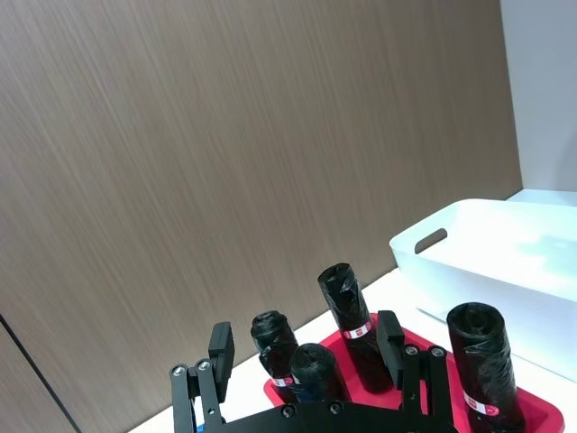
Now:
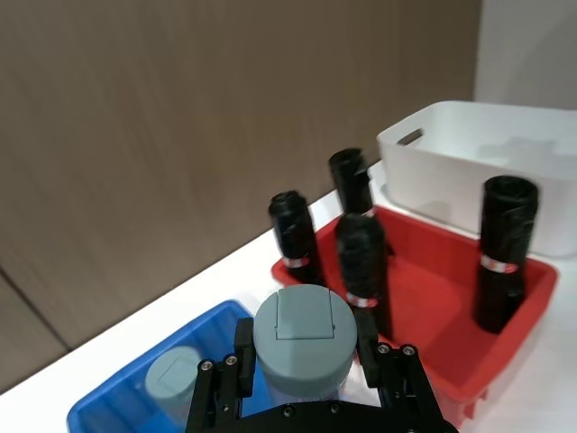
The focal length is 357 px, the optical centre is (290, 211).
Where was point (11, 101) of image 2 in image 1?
[62, 236]
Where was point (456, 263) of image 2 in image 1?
[461, 390]
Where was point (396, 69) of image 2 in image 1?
[419, 169]
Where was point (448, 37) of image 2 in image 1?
[477, 132]
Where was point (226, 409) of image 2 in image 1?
on the gripper
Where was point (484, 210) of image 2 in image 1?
[452, 342]
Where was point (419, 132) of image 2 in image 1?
[443, 233]
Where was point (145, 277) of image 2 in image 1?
[166, 381]
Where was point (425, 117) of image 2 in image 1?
[445, 217]
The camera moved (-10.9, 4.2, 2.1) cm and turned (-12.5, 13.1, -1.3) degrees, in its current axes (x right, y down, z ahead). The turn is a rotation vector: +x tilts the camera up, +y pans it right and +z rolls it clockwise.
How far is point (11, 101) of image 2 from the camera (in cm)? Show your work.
Match in image 1: (62, 236)
Lens distortion: small
Corrected for the turn = (62, 236) rotated by (12.5, -13.1, 1.3) degrees = (-79, 147)
Shift in x = -79 − 11 = -90 px
Pixels from centre = -79 − 290 = -369 px
Depth = (focal length × move right − pixels from centre × move ahead) / shift = (357 × (-10.9) − (-369) × 2.1) / (-90) = (-3891.3 − (-774.9)) / (-90) = -3116.4 / (-90) = 34.6 cm
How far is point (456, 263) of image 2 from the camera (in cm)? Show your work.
Match in image 1: (461, 390)
Lens distortion: small
Corrected for the turn = (461, 390) rotated by (12.5, -13.1, 1.3) degrees = (358, 294)
Shift in x = 358 − 456 = -98 px
Pixels from centre = 358 − 290 = 68 px
Depth = (focal length × move right − pixels from centre × move ahead) / shift = (357 × (-10.9) − 68 × 2.1) / (-98) = (-3891.3 − 142.8) / (-98) = -4034.1 / (-98) = 41.2 cm
